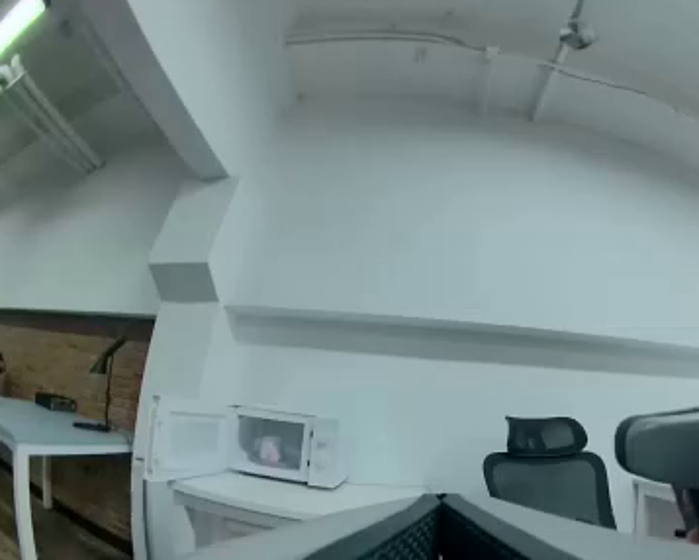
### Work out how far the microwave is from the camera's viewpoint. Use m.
1.08

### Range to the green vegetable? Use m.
no green vegetable in this image

